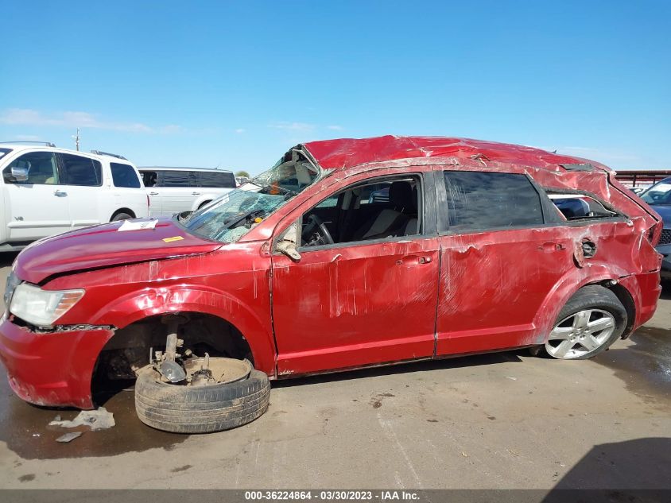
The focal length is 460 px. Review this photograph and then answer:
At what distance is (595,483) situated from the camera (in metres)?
2.50

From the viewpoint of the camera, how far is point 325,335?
313 cm

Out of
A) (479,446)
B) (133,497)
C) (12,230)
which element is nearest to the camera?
(133,497)

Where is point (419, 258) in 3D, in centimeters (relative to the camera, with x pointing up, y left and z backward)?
(-5, -59, -323)

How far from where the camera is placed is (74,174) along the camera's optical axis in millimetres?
8129

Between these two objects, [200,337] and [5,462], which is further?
[200,337]

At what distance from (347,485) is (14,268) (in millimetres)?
2522

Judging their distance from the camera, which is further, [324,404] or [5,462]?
[324,404]

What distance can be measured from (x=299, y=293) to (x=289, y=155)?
149cm

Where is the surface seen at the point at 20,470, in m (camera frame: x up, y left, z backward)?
(-1.19, 1.72, -2.50)

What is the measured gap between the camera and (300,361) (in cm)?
314

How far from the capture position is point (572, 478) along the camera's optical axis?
8.31 feet

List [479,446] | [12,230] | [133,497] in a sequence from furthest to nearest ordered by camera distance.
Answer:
1. [12,230]
2. [479,446]
3. [133,497]

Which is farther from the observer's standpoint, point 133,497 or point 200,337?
point 200,337

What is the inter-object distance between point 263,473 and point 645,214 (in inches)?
144

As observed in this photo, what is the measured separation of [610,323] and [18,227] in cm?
810

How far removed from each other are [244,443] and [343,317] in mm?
1004

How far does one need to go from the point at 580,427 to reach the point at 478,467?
3.02 feet

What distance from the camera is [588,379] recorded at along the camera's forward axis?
3733mm

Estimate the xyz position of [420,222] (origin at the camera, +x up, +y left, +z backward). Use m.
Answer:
(0.22, -0.63, -3.37)

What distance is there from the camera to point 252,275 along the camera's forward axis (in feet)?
9.65

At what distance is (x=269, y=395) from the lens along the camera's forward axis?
301cm

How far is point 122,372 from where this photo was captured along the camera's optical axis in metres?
3.19
